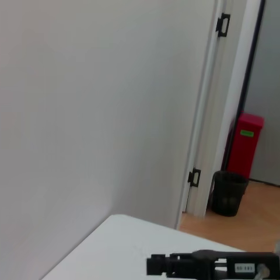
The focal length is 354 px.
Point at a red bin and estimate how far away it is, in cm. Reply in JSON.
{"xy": [245, 146], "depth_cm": 269.5}
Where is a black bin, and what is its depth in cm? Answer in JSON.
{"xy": [230, 192], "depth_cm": 228.7}
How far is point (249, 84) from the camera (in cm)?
273.6
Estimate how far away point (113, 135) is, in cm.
67.1
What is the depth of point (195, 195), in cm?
222.8
